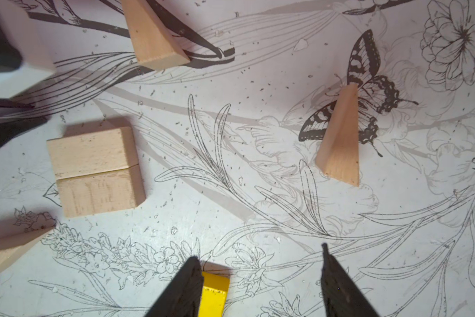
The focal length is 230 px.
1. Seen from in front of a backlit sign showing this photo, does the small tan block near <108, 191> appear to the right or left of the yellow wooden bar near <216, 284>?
Left
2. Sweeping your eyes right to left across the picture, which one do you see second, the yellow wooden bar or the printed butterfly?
The yellow wooden bar
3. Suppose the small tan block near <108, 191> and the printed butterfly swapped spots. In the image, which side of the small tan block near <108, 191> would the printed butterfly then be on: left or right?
Left
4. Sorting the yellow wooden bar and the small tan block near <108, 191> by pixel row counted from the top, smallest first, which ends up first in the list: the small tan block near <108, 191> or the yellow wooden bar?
The small tan block
